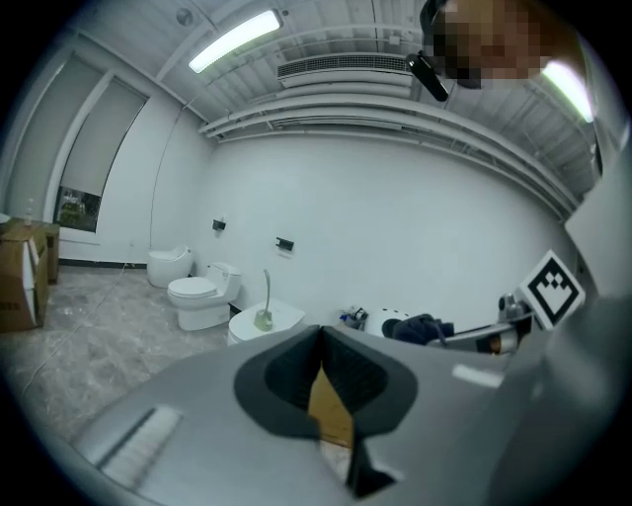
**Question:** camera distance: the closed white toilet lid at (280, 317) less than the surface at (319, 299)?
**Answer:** yep

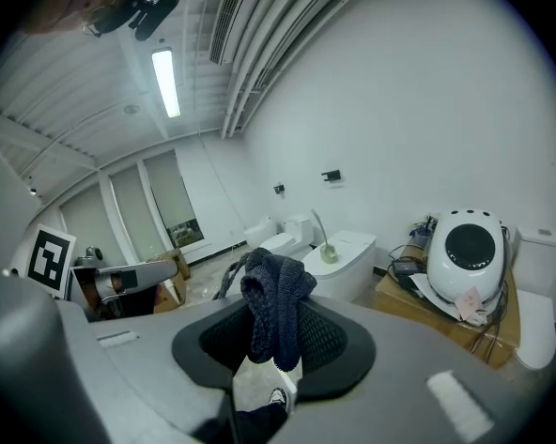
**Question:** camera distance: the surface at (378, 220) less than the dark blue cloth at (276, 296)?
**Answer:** nope

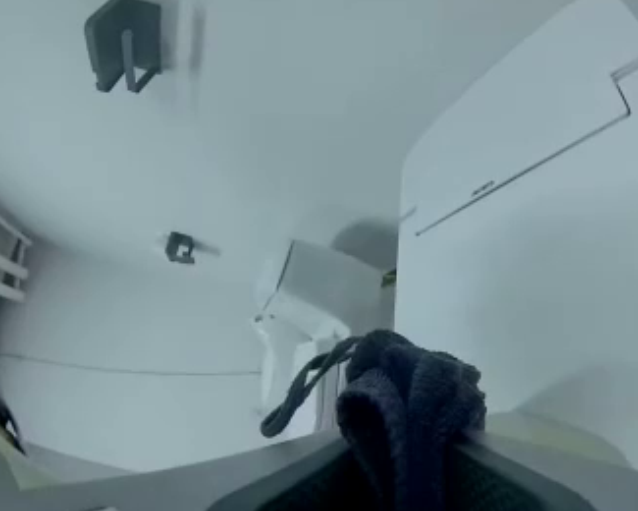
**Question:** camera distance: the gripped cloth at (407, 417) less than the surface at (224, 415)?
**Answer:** yep

